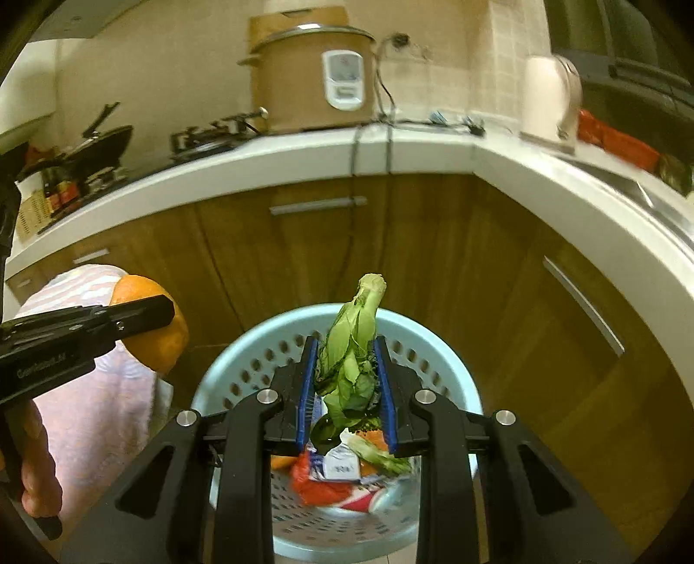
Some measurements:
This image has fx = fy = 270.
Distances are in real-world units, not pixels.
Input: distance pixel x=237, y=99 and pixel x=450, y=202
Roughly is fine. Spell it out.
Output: seventy-nine centimetres
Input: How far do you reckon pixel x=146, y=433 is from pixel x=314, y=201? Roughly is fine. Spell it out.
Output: thirty-eight centimetres
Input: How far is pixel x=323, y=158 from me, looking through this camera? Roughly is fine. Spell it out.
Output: thirty-three centimetres
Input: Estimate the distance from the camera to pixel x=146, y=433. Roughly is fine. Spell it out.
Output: nineteen centimetres
